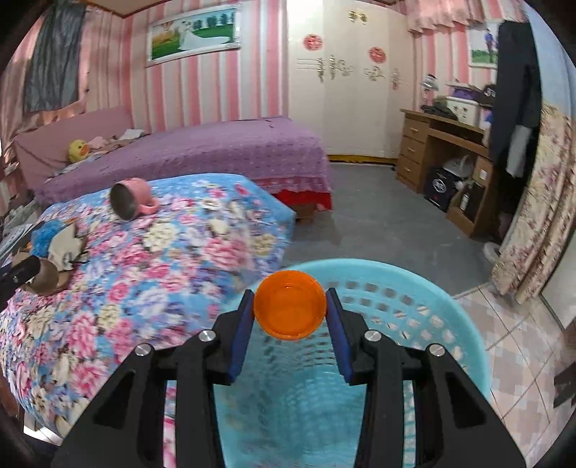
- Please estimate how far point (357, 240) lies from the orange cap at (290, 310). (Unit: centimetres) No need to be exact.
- 111 centimetres
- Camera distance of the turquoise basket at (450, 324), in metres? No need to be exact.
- 0.17 metres
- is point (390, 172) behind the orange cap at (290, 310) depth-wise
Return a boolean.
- true
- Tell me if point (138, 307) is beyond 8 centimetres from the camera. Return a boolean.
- true
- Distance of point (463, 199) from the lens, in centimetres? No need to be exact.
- 125 centimetres
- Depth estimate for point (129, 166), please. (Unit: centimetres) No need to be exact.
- 91 centimetres
